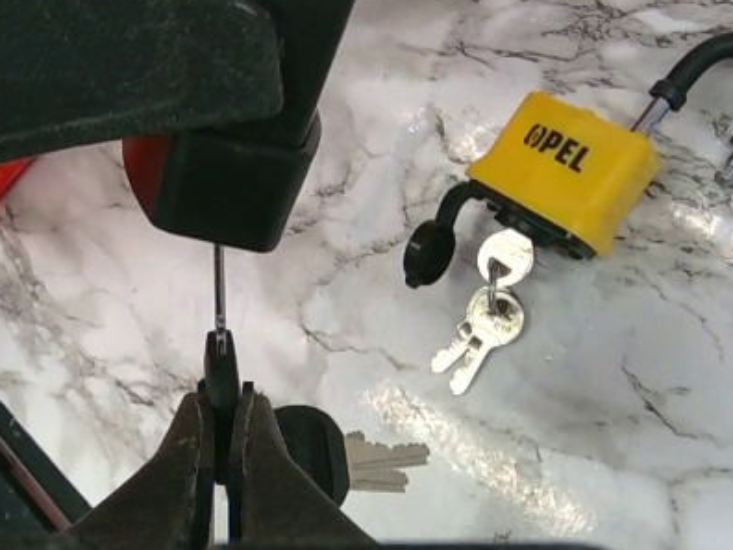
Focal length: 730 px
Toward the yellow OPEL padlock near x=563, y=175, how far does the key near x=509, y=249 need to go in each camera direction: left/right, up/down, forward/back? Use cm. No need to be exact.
right: 1, up: 2, back: 2
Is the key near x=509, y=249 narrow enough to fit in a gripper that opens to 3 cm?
Yes
